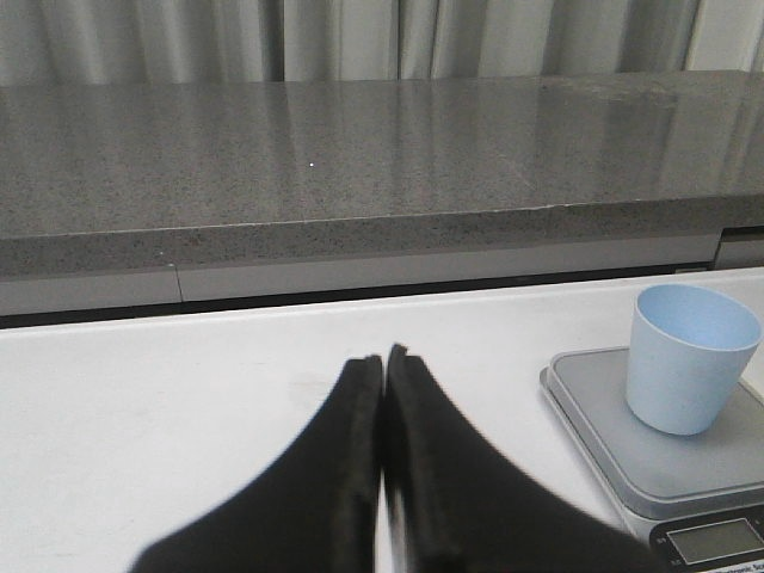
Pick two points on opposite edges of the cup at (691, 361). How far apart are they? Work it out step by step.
True size ≈ 9.8 cm
Edge pixels: (682, 434), (702, 288)
Size in pixels = √((702 − 682)² + (434 − 288)²) = 147 px
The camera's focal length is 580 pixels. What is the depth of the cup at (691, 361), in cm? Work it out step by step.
Depth = focal length × true size / size in pixels = 580 × 9.8 / 147 = 38.7 cm
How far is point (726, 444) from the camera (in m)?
0.391
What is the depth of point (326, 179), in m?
0.653
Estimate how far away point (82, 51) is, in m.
1.014
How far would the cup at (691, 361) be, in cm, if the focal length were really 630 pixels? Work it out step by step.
Depth = focal length × true size / size in pixels = 630 × 9.8 / 147 = 42.0 cm
